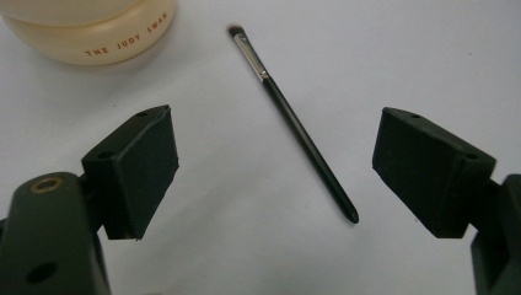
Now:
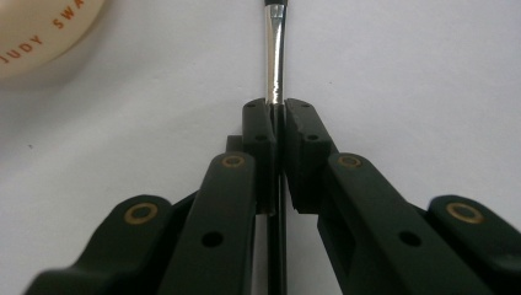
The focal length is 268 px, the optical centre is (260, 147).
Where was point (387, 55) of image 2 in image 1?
[336, 54]
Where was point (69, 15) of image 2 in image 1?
[155, 26]
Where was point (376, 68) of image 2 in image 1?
[330, 61]
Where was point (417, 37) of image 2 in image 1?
[352, 45]
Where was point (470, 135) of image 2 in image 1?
[393, 96]
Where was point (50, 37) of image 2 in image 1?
[143, 36]
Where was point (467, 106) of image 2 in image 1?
[388, 80]
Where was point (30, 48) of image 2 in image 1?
[133, 41]
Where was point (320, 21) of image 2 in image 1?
[294, 38]
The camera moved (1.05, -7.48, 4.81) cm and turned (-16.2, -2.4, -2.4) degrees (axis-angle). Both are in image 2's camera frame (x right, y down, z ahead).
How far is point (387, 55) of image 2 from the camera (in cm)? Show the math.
Match in image 1: (336, 54)
Lens distortion: small
Without the rotation = (336, 54) rotated by (16.2, 2.4, 2.4) degrees = (368, -41)
Disparity in y = -41 - 55 = -96 px
Pixels from centre = -41 - 147 = -188 px
Depth = (focal length * move down - pixels from centre * move ahead) / disparity = (268 * (-7.48) - (-188) * 4.81) / (-96) = (-2004.64 - (-904.28)) / (-96) = -1100.36 / (-96) = 11.5 cm
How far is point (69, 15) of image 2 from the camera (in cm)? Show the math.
Match in image 1: (155, 26)
Lens distortion: small
Without the rotation = (155, 26) rotated by (16.2, 2.4, 2.4) degrees = (156, -84)
Disparity in y = -84 - 15 = -99 px
Pixels from centre = -84 - 147 = -231 px
Depth = (focal length * move down - pixels from centre * move ahead) / disparity = (268 * (-7.48) - (-231) * 4.81) / (-99) = (-2004.64 - (-1111.11)) / (-99) = -893.53 / (-99) = 9.0 cm
